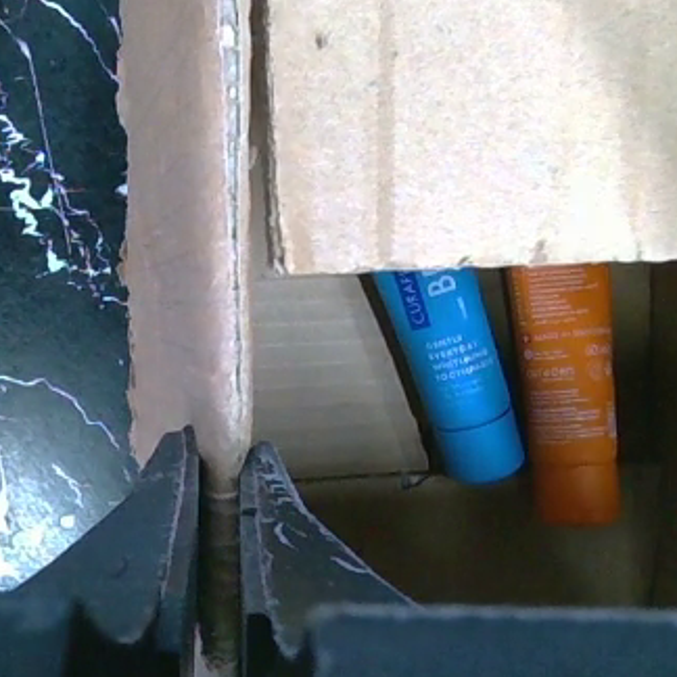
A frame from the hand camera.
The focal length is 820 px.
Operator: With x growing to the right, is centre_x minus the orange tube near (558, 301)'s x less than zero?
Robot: Yes.
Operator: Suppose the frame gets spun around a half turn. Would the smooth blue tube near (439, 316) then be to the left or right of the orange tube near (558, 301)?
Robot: Right.
